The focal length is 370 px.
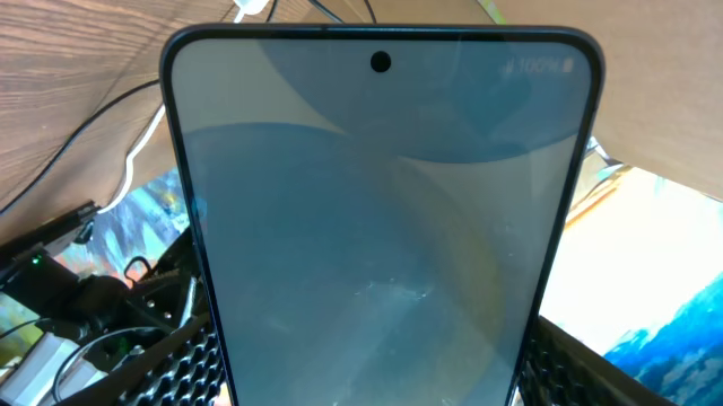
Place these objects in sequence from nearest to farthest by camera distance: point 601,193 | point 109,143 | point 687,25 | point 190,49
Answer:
point 190,49
point 687,25
point 109,143
point 601,193

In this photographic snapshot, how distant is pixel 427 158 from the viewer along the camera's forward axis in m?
0.068

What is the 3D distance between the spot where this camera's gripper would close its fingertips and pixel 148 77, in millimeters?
474

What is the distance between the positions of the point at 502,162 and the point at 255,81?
1.83 inches

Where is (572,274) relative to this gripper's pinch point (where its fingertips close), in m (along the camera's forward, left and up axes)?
(1.059, -0.664, -0.191)

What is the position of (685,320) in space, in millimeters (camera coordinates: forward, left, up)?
(1225, -1087, -396)

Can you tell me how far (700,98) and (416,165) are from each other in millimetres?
610

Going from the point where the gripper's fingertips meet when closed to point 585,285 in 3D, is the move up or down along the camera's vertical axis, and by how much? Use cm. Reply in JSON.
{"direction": "down", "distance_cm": 23.0}

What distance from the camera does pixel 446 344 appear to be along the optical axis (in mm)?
86

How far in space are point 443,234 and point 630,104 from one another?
756 millimetres

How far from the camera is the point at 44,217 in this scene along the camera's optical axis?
0.503m

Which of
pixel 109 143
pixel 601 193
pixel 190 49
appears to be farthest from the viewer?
pixel 601 193

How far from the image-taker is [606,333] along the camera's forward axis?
4.038 ft

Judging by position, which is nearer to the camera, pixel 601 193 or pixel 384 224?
pixel 384 224

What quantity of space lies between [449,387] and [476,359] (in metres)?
0.011

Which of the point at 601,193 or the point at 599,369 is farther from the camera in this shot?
the point at 601,193

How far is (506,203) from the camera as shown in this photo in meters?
0.071

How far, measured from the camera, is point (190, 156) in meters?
0.068

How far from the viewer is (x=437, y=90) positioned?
63 mm

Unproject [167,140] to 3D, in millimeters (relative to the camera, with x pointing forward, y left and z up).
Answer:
(703, 375, 122)

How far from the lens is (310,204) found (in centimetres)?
7.2

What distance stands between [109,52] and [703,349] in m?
1.816

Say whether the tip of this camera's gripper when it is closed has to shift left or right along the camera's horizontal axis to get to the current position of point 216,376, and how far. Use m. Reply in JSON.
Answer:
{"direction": "left", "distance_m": 0.035}

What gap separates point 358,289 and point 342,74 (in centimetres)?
4.4

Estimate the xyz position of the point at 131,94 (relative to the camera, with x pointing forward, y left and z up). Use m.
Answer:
(0.435, 0.276, 0.131)

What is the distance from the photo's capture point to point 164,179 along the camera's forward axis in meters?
1.061

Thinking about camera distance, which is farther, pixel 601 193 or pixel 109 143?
pixel 601 193
